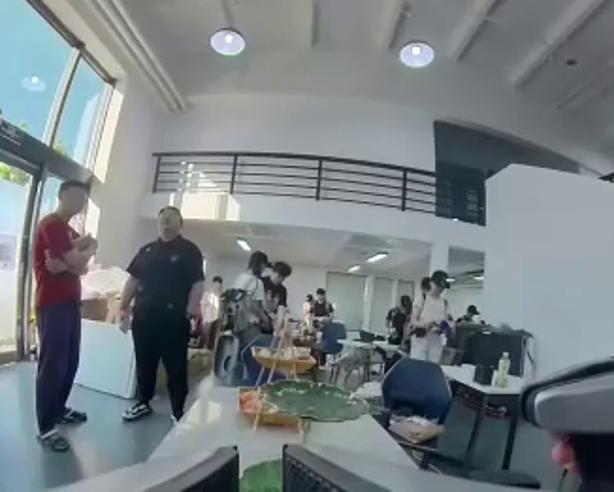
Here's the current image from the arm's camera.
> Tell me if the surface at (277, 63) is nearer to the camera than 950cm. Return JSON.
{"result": true}
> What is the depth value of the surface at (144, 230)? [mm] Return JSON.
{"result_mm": 4560}
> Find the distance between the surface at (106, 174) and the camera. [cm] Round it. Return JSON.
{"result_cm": 351}
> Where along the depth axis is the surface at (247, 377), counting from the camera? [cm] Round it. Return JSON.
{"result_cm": 207}
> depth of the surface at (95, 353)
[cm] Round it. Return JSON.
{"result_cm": 218}
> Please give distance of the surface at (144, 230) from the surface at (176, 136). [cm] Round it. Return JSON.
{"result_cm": 186}
